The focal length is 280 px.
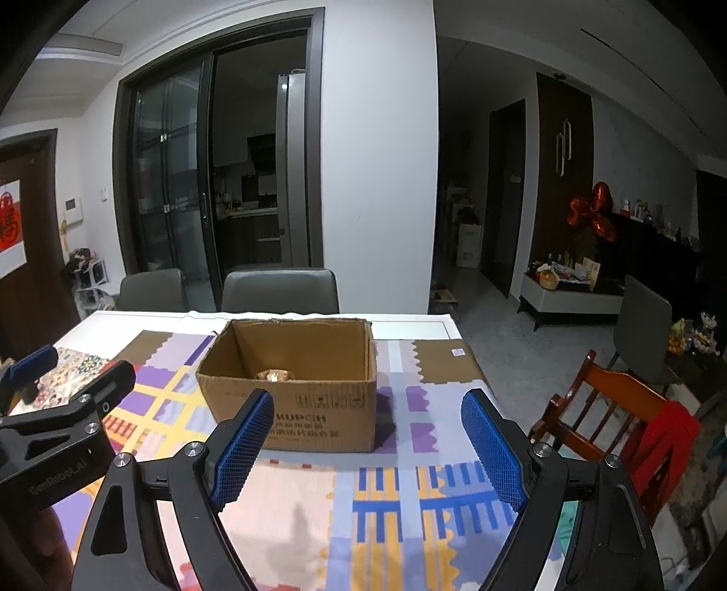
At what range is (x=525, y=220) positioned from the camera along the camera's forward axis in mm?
2214

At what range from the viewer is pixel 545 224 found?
201.6 cm

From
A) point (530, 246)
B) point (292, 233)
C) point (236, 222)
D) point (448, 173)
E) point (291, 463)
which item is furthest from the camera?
point (448, 173)

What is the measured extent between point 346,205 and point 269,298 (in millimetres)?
761

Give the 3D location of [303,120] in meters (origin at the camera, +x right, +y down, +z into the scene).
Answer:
(-0.350, -1.045, 1.232)

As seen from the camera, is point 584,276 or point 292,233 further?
point 584,276

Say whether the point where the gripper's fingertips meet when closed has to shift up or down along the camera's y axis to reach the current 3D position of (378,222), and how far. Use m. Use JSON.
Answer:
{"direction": "up", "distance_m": 0.502}

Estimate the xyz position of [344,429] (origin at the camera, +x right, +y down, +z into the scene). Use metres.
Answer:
(-0.030, 0.151, 0.344)

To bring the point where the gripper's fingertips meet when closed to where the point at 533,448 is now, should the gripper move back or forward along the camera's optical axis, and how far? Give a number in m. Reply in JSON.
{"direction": "back", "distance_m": 0.057}

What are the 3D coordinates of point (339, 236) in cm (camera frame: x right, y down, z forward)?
(-14.9, -40.2, 142.0)

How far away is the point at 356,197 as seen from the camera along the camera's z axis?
52.34 inches

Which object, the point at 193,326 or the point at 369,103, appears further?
the point at 369,103

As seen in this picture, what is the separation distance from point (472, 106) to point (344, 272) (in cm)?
316.9

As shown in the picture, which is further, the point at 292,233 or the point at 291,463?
the point at 292,233

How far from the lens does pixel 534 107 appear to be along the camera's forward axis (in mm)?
1636

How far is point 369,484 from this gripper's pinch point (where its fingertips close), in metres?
0.280

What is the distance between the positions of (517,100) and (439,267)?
2298 mm

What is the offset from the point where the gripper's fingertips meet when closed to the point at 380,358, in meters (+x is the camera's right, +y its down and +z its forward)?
(0.027, 0.061, 0.465)

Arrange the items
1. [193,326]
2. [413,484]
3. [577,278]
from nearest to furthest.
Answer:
[413,484] < [193,326] < [577,278]

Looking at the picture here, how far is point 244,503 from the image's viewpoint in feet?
0.933

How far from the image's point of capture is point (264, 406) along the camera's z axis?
0.340 feet

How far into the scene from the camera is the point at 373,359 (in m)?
0.341

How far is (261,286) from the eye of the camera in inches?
31.68

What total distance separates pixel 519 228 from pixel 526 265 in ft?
1.354

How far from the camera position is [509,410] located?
1.345 m

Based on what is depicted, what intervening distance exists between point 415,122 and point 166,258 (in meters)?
1.798

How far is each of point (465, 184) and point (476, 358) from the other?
281.5 cm
